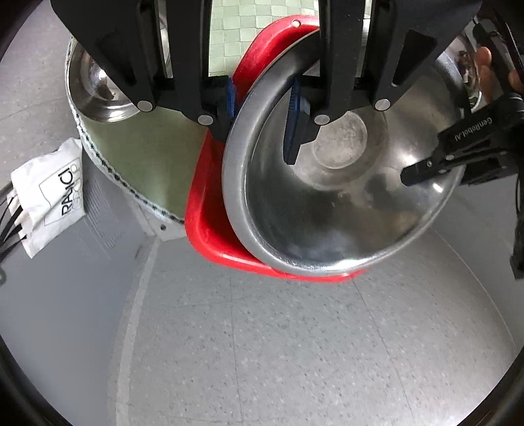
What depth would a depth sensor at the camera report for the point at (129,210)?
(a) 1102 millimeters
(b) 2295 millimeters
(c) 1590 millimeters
a
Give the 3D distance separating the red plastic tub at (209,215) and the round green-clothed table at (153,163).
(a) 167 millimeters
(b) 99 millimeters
b
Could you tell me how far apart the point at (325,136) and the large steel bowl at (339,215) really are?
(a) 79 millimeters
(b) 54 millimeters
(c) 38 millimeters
a
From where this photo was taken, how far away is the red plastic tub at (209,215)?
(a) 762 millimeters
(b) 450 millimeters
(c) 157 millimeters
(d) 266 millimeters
c
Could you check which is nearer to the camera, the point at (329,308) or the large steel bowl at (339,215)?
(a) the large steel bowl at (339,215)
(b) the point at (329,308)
a
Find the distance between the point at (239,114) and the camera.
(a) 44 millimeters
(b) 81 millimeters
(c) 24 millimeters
b
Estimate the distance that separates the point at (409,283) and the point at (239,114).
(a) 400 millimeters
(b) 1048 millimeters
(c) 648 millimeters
b
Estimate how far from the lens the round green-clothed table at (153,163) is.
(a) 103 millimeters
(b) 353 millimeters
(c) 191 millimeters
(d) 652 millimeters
c
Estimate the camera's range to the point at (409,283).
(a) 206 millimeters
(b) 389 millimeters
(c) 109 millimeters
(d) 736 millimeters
d
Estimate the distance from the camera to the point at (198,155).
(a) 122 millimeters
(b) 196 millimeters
b
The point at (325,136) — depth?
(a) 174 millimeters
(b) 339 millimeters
a
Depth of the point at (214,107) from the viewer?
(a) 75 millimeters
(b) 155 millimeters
a
